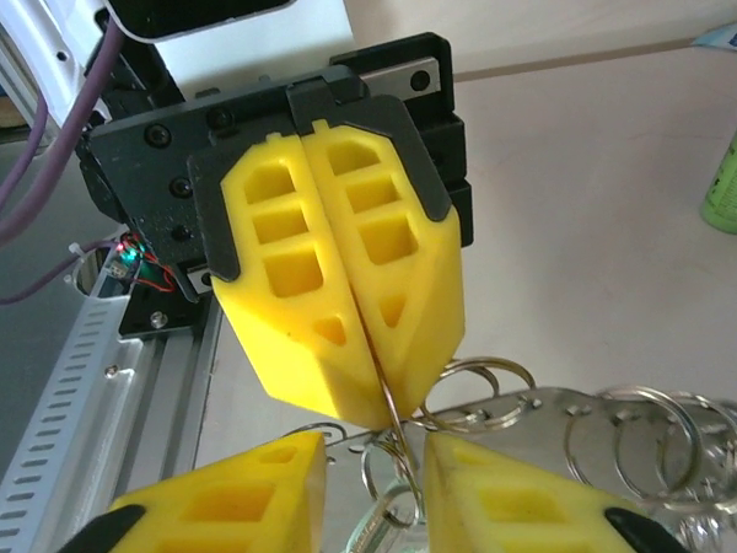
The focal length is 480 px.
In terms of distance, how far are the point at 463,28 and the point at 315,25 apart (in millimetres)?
570

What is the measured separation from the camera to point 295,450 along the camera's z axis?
0.082 m

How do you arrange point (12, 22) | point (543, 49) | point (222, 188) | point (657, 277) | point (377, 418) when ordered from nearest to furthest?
point (377, 418) → point (222, 188) → point (12, 22) → point (657, 277) → point (543, 49)

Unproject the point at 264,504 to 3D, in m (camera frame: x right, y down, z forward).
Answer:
(-0.015, 0.034, 0.070)

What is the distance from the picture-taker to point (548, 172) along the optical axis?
46.7 cm

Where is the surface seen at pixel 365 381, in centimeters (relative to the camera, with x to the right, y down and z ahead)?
(-0.1, 1.8, 8.2)

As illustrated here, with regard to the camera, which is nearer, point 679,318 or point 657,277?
point 679,318

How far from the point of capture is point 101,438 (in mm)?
325

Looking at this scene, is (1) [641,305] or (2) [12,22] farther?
(1) [641,305]

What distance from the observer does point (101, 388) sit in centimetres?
35.4

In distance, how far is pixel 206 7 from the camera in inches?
4.49

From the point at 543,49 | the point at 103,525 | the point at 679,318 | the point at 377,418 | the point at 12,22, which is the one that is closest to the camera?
the point at 103,525

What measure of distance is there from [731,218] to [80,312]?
1.768 ft

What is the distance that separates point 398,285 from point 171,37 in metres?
0.085

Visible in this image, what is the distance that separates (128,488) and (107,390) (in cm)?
8.4

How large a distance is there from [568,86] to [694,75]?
0.462ft

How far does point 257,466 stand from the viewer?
0.246ft

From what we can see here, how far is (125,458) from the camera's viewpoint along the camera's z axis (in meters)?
0.313

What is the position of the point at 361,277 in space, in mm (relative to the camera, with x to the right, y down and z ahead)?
(-1, 0, 91)

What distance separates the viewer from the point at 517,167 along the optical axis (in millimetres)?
478

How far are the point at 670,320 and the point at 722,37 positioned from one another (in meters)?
0.481

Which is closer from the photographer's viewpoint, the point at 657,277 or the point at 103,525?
the point at 103,525

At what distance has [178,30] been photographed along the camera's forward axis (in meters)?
0.115
